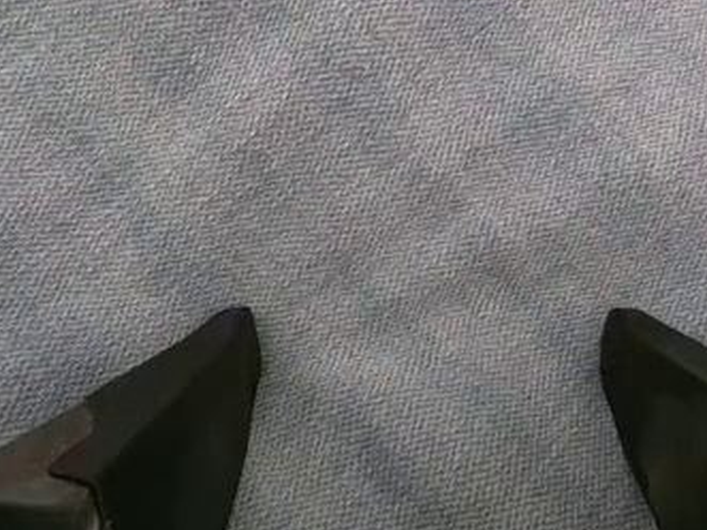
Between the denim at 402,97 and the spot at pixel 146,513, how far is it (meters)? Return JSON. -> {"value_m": 0.077}
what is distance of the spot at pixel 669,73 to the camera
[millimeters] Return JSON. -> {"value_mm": 120}
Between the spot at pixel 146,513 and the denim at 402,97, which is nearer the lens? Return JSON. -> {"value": "spot at pixel 146,513"}
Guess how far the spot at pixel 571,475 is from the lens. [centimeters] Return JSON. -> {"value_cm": 11.0}
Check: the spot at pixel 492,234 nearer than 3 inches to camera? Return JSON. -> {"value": false}
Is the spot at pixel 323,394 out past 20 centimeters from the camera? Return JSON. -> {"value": false}
